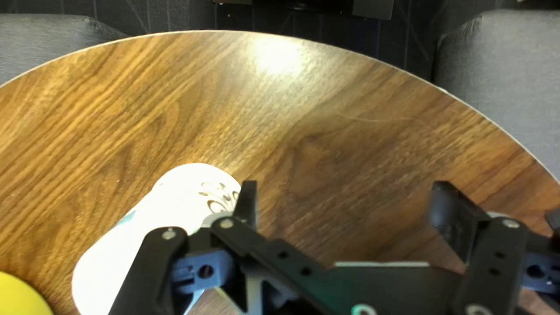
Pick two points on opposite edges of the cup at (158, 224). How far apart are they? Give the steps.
Actual size ≈ 12.8 cm
Edges: (72, 295), (224, 171)
Size in pixels = √((224 − 72)² + (295 − 171)²) = 196 px
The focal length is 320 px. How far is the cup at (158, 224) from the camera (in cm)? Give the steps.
Depth = focal length × actual size ÷ size in pixels = 320 × 12.8 ÷ 196 = 20.9 cm
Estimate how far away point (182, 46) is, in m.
0.25
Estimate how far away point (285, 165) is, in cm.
26.2
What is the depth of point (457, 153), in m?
0.25
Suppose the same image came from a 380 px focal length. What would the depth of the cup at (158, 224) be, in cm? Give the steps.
Depth = focal length × actual size ÷ size in pixels = 380 × 12.8 ÷ 196 = 24.8 cm
